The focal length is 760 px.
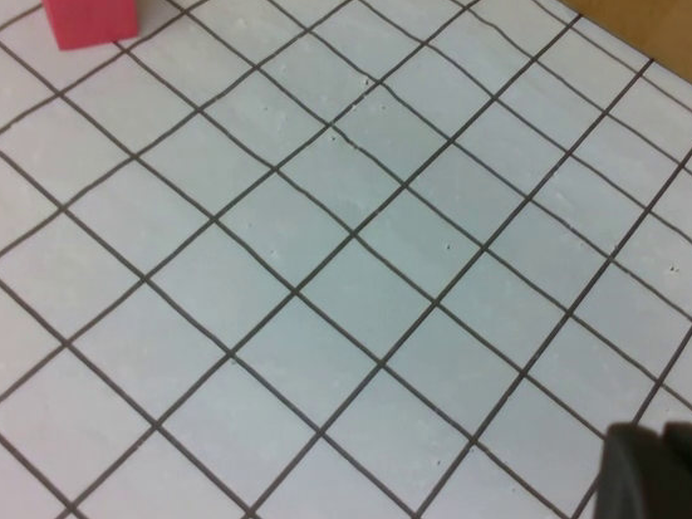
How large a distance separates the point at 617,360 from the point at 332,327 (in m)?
0.127

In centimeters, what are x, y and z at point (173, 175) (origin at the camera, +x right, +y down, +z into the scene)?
(-7.6, -3.7, 33.8)

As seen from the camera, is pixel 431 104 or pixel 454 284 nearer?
pixel 454 284

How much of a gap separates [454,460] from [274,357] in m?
0.082

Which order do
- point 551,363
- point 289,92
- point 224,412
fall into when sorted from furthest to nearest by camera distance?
point 289,92, point 551,363, point 224,412

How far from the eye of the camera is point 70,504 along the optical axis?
267 millimetres

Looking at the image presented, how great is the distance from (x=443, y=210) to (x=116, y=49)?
0.172 metres

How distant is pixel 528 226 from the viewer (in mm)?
360

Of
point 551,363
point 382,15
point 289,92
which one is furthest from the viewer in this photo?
point 382,15

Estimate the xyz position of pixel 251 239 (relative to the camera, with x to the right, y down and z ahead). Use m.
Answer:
(-0.041, -0.009, 0.330)

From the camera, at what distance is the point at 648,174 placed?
1.278ft

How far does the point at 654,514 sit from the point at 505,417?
22.7 cm

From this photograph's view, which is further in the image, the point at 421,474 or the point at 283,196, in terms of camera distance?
the point at 283,196

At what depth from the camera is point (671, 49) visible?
417mm

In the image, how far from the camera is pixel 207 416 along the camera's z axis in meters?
0.290

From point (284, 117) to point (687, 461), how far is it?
0.291 meters

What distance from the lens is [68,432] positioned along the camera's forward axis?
27.8cm

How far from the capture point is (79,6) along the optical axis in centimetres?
34.5

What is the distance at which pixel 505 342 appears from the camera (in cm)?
32.8

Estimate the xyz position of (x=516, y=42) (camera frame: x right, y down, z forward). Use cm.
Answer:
(9.3, -11.8, 41.8)

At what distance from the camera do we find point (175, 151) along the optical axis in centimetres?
34.4

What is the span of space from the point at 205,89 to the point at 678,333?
246mm

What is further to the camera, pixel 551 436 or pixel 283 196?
pixel 283 196
